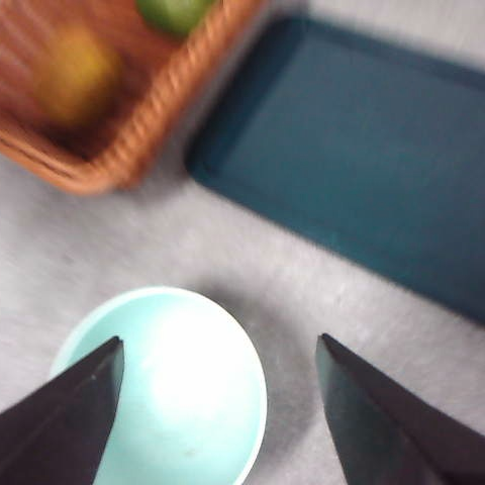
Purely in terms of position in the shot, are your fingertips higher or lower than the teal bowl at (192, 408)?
higher
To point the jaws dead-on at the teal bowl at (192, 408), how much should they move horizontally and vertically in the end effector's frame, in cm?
left 1.7 centimetres, then down 12.9 centimetres
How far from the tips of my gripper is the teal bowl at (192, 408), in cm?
about 17.9 centimetres
